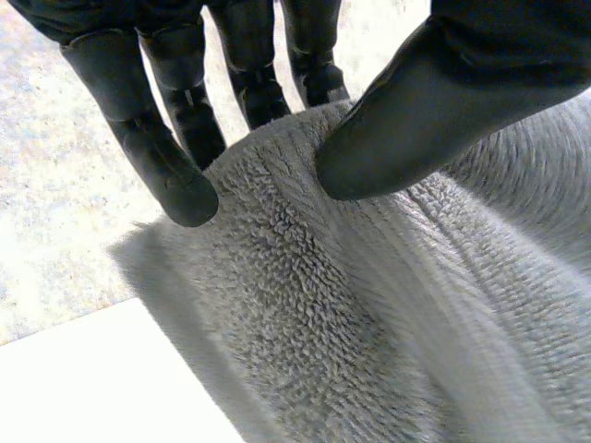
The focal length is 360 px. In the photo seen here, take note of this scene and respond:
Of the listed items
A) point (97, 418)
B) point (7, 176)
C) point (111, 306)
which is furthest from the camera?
point (111, 306)

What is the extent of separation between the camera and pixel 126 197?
1.887ft

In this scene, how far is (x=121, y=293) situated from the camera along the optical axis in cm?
60.0

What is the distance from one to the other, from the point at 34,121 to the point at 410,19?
0.675m

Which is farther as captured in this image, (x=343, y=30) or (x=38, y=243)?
(x=343, y=30)

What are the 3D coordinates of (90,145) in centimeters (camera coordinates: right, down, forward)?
(-31.0, -12.0, 54.3)

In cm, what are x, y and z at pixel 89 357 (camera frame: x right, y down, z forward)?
(-25.9, 16.6, 44.9)

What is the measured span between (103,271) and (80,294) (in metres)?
0.050

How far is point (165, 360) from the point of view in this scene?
15.82 inches

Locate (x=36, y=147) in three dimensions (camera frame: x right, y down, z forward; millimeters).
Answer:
(-375, -112, 519)

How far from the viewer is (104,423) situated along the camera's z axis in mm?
327

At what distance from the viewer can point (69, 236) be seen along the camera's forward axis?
556 mm

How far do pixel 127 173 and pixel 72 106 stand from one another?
0.120 meters

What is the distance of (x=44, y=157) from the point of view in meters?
0.524

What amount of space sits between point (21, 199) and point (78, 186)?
0.252ft

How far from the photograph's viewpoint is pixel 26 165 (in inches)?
20.41

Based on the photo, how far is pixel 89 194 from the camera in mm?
555

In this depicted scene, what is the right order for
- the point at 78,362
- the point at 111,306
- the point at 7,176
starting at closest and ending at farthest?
the point at 78,362, the point at 7,176, the point at 111,306

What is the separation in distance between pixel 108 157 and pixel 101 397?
350mm

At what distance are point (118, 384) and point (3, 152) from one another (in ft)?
1.225

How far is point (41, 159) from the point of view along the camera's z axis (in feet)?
1.717

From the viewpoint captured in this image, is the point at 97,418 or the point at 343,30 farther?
the point at 343,30
